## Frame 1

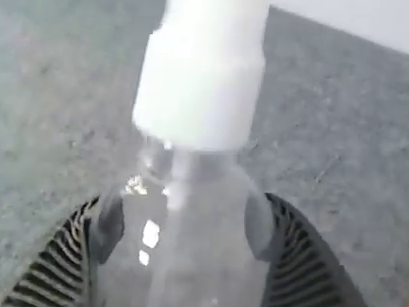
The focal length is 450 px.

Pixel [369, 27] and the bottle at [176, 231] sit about 37.5 centimetres from each other.
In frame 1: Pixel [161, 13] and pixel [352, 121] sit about 21.5 centimetres from each other.
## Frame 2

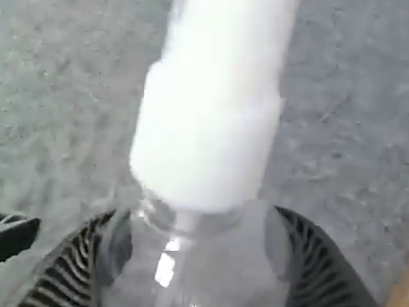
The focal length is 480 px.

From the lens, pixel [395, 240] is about 28.1 centimetres away.
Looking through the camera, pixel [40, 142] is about 32.1 centimetres away.
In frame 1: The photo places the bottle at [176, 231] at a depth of 10.6 centimetres.
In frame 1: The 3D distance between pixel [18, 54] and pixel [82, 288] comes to 37.7 centimetres.
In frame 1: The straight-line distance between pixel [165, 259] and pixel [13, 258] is 24.2 centimetres.
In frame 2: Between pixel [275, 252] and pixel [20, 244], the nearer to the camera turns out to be pixel [275, 252].
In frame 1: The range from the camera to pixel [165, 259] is 10.7 centimetres.
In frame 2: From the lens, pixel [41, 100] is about 33.8 centimetres away.
